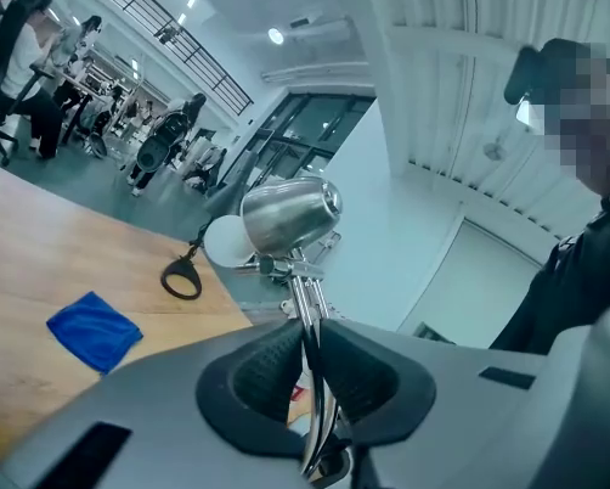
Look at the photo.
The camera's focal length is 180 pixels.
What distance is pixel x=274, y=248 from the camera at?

11.9 centimeters

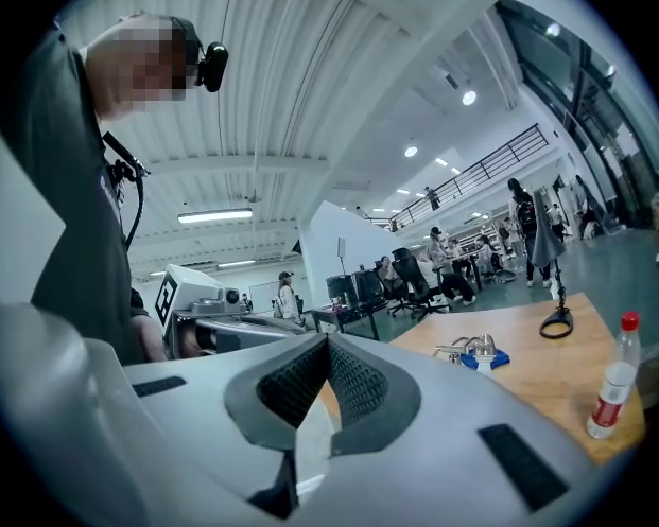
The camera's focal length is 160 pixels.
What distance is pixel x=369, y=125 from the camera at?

136.1 centimeters

